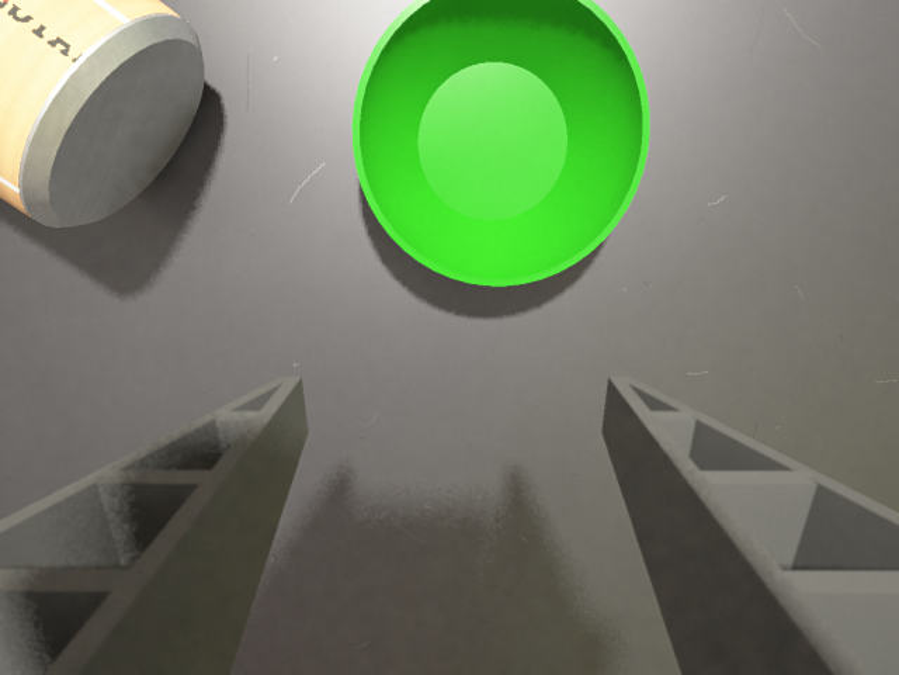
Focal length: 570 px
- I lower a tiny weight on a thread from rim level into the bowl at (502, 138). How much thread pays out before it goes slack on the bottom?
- Approximately 1 inch.
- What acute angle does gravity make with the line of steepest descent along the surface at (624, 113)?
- Approximately 28 degrees.
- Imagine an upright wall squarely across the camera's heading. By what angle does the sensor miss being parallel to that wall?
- Approximately 75 degrees.
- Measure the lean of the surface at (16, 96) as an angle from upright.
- Approximately 89 degrees.
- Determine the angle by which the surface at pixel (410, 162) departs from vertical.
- Approximately 42 degrees.
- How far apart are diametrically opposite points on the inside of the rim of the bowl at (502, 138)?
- Approximately 4 inches.
